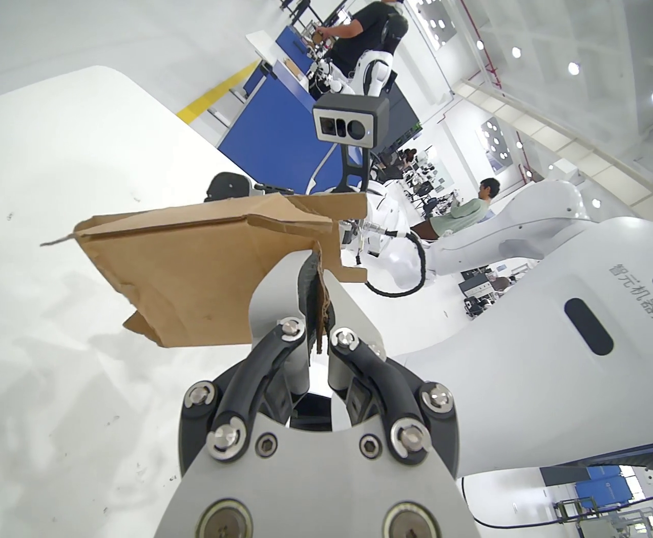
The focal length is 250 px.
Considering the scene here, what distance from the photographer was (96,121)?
38.1 cm

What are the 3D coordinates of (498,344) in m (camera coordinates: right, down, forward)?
(0.241, 0.107, 0.341)

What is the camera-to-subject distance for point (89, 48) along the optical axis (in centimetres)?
133.2

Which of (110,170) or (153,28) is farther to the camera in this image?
(153,28)

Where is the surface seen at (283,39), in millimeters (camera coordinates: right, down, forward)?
(-395, -2152, 2217)

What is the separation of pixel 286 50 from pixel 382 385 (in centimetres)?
304.8

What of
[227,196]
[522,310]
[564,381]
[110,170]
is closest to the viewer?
[227,196]

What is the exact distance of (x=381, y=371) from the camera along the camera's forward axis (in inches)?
3.00

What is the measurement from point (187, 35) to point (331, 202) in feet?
11.361

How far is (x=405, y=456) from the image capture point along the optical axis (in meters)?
0.054

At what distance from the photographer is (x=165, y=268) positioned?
118mm

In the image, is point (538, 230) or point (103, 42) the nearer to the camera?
point (538, 230)

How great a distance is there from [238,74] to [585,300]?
142.77 inches

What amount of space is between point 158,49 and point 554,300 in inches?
115.28

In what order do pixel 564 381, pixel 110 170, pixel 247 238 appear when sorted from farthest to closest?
pixel 110 170
pixel 564 381
pixel 247 238

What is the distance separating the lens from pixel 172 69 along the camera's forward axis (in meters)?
1.867

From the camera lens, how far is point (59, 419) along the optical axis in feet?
0.653

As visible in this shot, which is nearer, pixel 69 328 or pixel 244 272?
pixel 244 272

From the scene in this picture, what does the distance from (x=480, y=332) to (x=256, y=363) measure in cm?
40.3

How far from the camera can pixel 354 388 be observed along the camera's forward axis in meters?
0.083

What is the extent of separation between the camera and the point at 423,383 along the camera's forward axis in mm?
79

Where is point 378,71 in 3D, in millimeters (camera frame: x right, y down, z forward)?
(410, -1546, 1901)

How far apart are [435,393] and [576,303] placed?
1.061 ft
